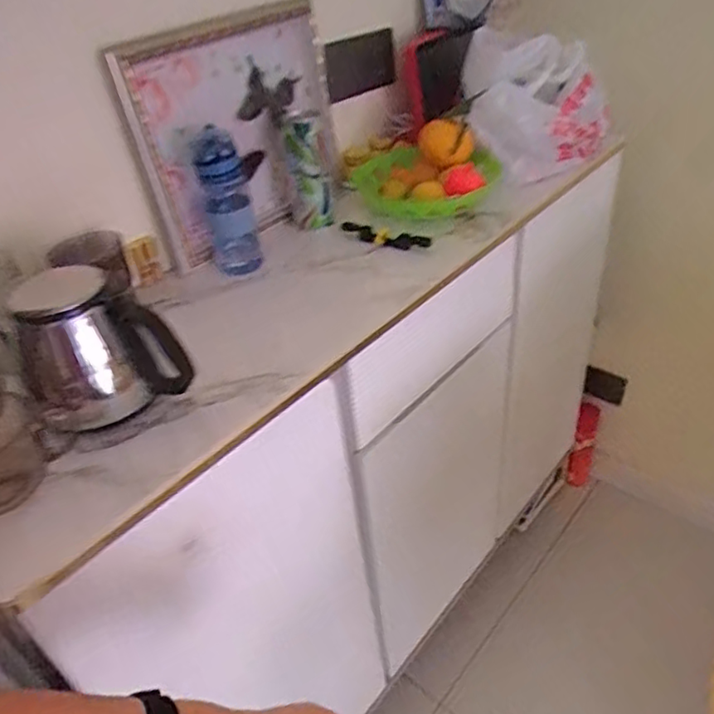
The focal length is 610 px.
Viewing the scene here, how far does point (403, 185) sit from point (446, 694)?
1.038 metres

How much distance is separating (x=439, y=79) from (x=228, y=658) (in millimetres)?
978

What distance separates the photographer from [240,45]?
32.41 inches

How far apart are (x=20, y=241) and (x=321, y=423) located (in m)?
0.442

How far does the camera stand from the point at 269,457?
26.12 inches

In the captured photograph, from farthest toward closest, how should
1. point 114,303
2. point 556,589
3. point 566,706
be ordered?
point 556,589, point 566,706, point 114,303

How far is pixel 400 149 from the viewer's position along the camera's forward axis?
1.037m

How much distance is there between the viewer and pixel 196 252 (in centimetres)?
85.9

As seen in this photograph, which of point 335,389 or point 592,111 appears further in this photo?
point 592,111

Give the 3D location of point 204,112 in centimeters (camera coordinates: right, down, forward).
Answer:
(-20.6, -33.1, 82.1)

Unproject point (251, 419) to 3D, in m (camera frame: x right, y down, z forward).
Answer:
(-0.106, 0.063, 0.612)

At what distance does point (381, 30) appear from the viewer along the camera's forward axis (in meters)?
1.062

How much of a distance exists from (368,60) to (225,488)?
0.815 metres

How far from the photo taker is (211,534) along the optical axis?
63.8cm

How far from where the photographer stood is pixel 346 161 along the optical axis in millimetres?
1008

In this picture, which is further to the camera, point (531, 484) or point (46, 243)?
point (531, 484)

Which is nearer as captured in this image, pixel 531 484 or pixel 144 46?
pixel 144 46

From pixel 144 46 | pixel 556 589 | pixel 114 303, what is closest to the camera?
pixel 114 303

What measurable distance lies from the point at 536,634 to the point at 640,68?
127.1cm

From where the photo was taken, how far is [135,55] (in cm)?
70.6

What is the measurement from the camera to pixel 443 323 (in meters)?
0.839

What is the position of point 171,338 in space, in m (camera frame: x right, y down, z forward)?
(-0.183, -0.018, 0.599)

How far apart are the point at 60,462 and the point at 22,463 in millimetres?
35
